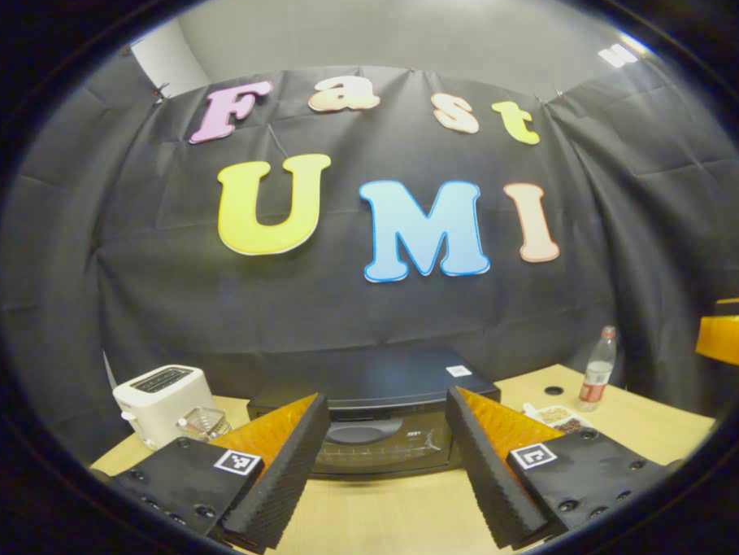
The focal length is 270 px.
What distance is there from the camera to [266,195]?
0.689 meters

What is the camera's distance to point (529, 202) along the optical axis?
2.506 ft

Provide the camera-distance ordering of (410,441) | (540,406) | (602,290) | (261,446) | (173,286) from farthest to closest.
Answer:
(602,290)
(173,286)
(540,406)
(410,441)
(261,446)

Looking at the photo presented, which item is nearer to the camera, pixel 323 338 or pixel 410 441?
pixel 410 441

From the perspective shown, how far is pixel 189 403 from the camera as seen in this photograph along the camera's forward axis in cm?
38.0

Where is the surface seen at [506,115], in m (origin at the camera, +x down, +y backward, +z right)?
(-0.833, -0.835, 0.614)

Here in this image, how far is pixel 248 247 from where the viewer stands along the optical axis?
0.661 metres

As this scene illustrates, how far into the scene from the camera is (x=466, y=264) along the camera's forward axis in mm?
716

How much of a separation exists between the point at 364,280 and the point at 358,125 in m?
0.596

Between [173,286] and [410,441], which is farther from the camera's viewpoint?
[173,286]

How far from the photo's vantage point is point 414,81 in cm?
79.6

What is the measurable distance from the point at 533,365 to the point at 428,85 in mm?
1314

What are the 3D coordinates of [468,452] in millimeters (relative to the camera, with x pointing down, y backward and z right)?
(85, -81, 41)

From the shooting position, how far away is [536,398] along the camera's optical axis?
1.664 ft

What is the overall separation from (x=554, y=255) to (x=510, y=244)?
0.209 metres

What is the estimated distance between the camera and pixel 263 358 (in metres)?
0.648

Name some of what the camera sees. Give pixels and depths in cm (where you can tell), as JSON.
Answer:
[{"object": "wooden table", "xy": [387, 516]}, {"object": "white toaster", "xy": [159, 390]}, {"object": "black electric oven", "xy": [379, 435], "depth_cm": 27.8}, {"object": "small wire basket", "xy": [204, 421]}]

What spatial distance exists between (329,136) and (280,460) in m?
0.898
